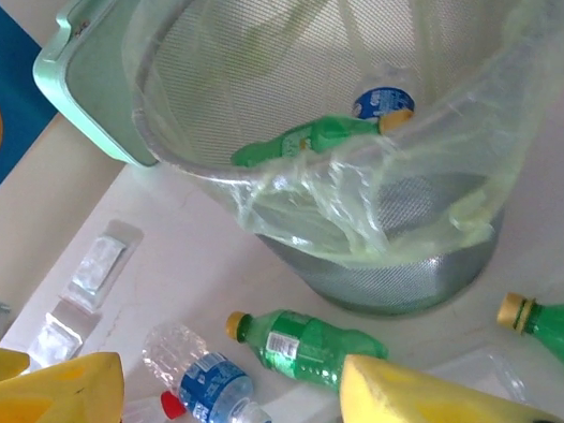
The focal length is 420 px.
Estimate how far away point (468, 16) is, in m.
0.30
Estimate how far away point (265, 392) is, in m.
0.44
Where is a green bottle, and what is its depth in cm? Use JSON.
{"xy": [298, 346], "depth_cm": 38.3}
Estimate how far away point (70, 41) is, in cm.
55.1
